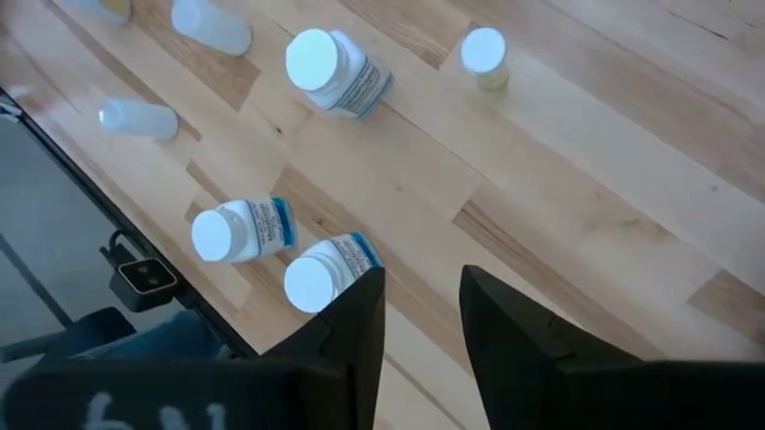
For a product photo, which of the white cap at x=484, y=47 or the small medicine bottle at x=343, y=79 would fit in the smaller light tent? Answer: The white cap
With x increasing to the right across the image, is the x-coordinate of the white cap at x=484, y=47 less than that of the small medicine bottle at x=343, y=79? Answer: No
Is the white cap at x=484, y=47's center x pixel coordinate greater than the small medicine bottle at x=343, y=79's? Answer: Yes
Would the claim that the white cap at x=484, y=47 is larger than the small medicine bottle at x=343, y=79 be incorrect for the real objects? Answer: Yes
